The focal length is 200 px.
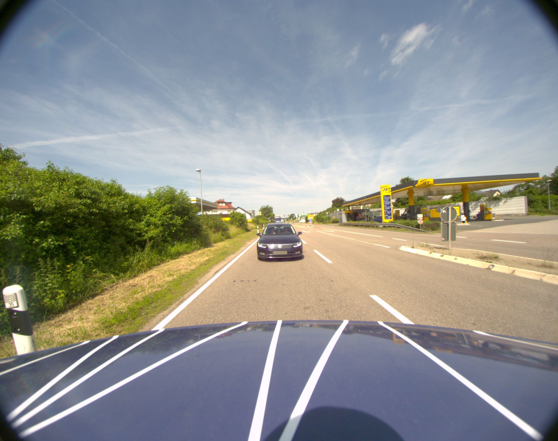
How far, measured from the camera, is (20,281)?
446 centimetres

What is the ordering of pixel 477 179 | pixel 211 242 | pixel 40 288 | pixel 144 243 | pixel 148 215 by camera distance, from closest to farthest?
pixel 40 288
pixel 144 243
pixel 148 215
pixel 211 242
pixel 477 179

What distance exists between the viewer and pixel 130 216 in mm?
9292

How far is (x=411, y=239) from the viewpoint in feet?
45.2

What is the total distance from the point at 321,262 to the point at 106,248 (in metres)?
8.09

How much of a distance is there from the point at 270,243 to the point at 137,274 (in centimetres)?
484

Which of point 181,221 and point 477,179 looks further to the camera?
point 477,179

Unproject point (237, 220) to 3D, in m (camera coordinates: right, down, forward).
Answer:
(-6.72, -0.35, 30.62)

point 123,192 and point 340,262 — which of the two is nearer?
point 340,262

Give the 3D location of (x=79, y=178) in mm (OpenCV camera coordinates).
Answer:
(-6889, -1503, 6737)

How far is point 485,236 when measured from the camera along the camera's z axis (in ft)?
44.5

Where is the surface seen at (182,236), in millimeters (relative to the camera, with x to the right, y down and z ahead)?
(-5826, 790, 11654)

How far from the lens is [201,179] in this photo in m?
26.2

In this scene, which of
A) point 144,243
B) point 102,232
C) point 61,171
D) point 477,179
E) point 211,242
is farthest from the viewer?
point 477,179

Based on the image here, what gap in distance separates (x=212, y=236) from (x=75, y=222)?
384 inches

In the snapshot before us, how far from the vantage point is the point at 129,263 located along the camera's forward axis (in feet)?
23.2

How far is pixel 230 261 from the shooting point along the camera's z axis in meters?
8.65

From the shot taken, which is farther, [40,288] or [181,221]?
[181,221]

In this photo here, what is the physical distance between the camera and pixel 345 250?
10289 millimetres

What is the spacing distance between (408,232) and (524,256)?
39.6 ft

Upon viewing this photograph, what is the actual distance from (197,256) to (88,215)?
5420 millimetres

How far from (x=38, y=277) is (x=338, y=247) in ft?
37.5

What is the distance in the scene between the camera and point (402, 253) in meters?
8.67
